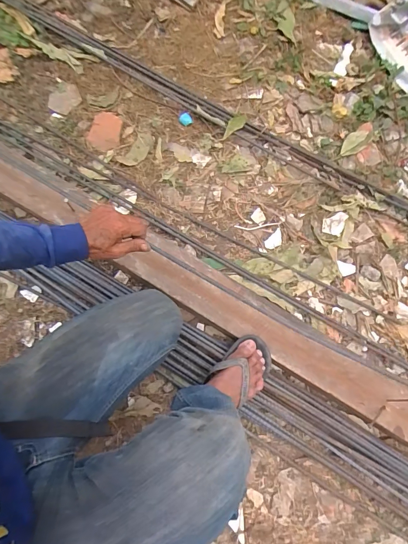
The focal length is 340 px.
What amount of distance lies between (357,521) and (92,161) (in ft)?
3.412

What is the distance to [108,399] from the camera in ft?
1.838

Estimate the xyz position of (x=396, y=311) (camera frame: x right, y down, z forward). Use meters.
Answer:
(0.487, 0.100, 0.874)

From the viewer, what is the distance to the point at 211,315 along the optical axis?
77.6 cm

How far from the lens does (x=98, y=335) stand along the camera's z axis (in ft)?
1.893

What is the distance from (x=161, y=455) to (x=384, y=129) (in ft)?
3.438

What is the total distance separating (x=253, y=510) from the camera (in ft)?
2.413

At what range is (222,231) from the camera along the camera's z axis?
0.908 m

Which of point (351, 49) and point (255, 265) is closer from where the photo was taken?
point (255, 265)

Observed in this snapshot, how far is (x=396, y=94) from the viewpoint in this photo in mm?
992

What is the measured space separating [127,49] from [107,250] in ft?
2.289

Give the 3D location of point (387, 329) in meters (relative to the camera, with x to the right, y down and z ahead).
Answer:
(0.459, 0.145, 0.863)

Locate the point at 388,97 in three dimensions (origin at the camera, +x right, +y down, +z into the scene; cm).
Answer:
(53.0, -50.1, 98.9)

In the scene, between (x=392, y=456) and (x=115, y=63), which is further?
(x=115, y=63)

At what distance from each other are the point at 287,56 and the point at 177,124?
0.373m

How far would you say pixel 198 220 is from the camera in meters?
0.904

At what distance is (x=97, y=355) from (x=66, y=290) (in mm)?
292

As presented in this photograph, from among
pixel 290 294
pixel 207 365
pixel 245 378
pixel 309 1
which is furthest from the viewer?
pixel 309 1

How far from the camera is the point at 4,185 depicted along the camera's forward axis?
789 mm

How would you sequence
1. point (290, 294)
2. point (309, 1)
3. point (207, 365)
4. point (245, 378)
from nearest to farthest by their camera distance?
point (245, 378), point (207, 365), point (290, 294), point (309, 1)

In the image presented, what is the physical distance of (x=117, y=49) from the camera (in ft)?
3.130

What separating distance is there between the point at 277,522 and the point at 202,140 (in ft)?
3.056

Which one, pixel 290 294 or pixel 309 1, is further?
pixel 309 1
